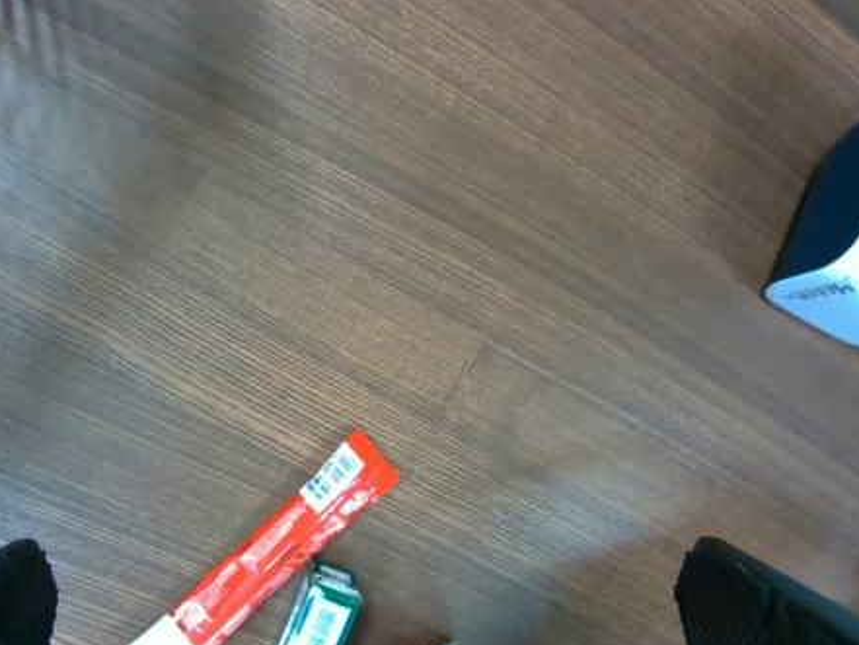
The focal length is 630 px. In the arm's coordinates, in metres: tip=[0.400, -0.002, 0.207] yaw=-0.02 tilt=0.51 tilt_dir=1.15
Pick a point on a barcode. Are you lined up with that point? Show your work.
Barcode: pixel (343, 464)
Where the gripper would land: (270, 424)
Offset right in the image ~ 0.035 m
Offset up in the image ~ -0.019 m
Image right, in the arm's axes = (cos(yaw), sin(yaw)) = (cos(-0.02), sin(-0.02)) = (1.000, -0.020)
Image up, in the arm's axes = (-sin(yaw), cos(yaw)) = (0.020, 1.000)
Move = offset right * image right + offset up * image up = 0.035 * (1.000, -0.020) + (-0.019) * (0.020, 1.000) = (0.035, -0.020) m
Target = tip + move = (0.400, -0.002) + (0.035, -0.020) = (0.435, -0.022) m
Length of the move = sqrt(0.035**2 + (-0.020)**2) = 0.040 m
Lined up (within 0.02 m)? 0.040 >= 0.02, so no
